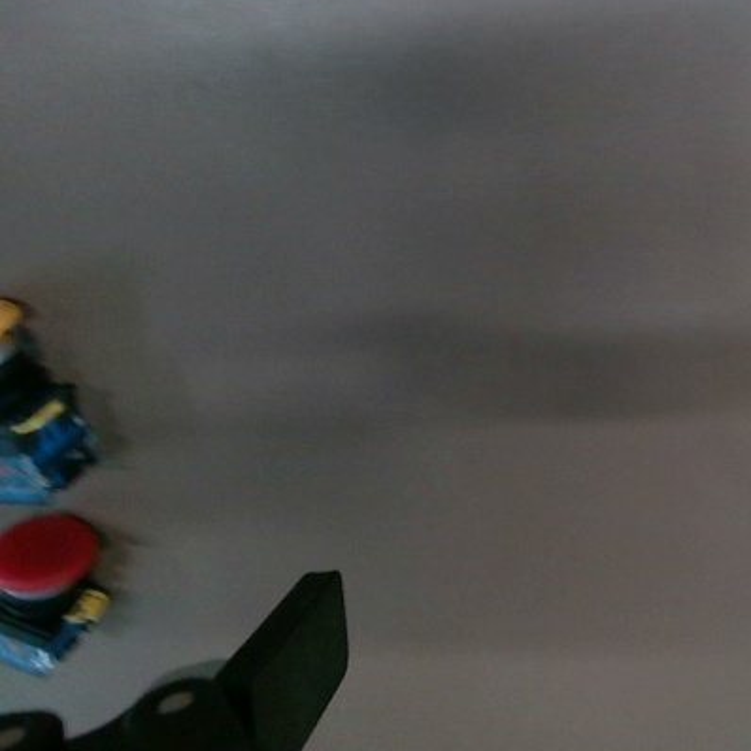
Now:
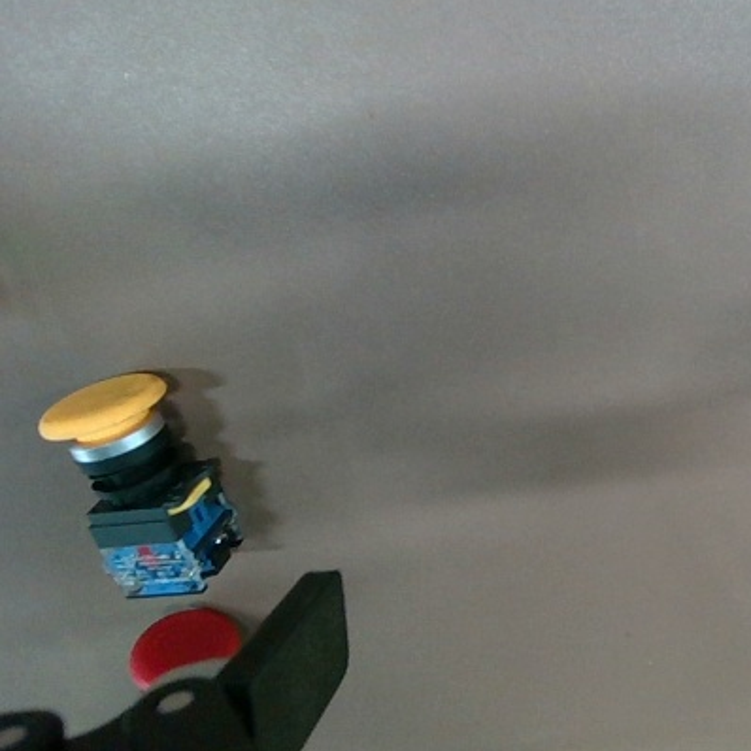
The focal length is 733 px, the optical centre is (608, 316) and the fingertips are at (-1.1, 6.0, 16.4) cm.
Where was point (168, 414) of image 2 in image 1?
[25, 339]
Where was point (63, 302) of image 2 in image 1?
out of view
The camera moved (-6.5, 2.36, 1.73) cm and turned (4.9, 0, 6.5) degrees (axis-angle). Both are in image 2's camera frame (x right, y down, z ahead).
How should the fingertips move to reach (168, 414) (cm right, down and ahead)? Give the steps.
Match in image 1: (25, 339)
Lens distortion: small
Without the rotation = (25, 339) rotated by (-4.9, 0, -6.5) degrees = (29, 469)
Parallax in x = 29 - 168 = -139 px
Pixels from centre = 29 - 608 = -579 px
Depth = (focal length × move right - pixels from centre × move ahead) / parallax = (733 × (-6.5) - (-579) × 1.73) / (-139) = (-4764.5 - (-1001.67)) / (-139) = -3762.83 / (-139) = 27.1 cm
Right of the camera ≈ -16.4 cm
Down from the camera ≈ 3.7 cm
Offset = (right, down, depth) - fingertips = (-16.4, 3.7, 27.1) - (-1.1, 6.0, 16.4) = (-15.3, -2.3, 10.7) cm
Between the fingers? no
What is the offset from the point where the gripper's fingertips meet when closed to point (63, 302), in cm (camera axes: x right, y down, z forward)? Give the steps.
Match in image 1: out of view, so can't triangulate
Depth ≈ 26.1 cm
Right of the camera ≈ -19.7 cm
Down from the camera ≈ -0.5 cm
Offset = (right, down, depth) - fingertips = (-19.7, -0.5, 26.1) - (-1.1, 6.0, 16.4) = (-18.6, -6.5, 9.7) cm
Between the fingers? no
